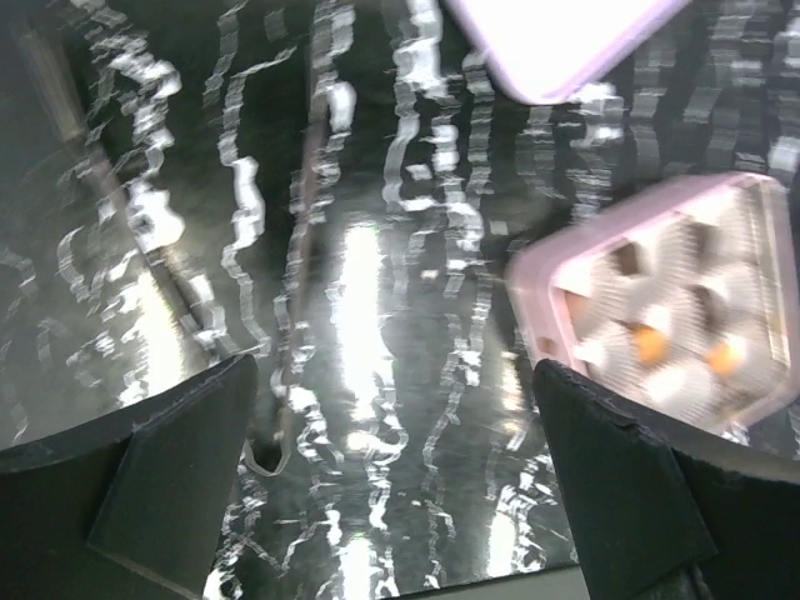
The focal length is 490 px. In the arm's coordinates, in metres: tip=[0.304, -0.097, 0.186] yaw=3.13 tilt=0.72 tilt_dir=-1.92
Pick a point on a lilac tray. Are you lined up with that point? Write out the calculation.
Lilac tray: at (548, 49)
Where the gripper would land, going straight down: (321, 282)
Gap right in the image: about 0.151 m
Gap up in the image: about 0.154 m
Image right, in the arm's axes = (cos(yaw), sin(yaw)) = (cos(3.13), sin(3.13)) = (-1.000, 0.012)
Image up, in the arm's axes = (-sin(yaw), cos(yaw)) = (-0.012, -1.000)
Move = gap right * image right + gap up * image up = 0.151 * (-1.000, 0.012) + 0.154 * (-0.012, -1.000) = (-0.153, -0.152) m
New position = tip + move = (0.304, -0.097) + (-0.153, -0.152) = (0.151, -0.249) m
Length of the move = sqrt((-0.153)^2 + (-0.152)^2) = 0.216 m
Lined up (within 0.02 m)? 0.216 >= 0.02, so no
